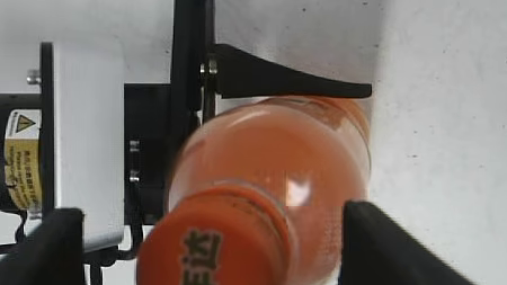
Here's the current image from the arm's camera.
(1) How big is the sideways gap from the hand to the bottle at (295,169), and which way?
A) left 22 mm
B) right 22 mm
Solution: B
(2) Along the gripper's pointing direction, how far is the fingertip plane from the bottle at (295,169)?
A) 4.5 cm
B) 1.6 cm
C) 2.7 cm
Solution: C
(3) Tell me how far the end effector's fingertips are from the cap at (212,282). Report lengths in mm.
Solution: 15 mm
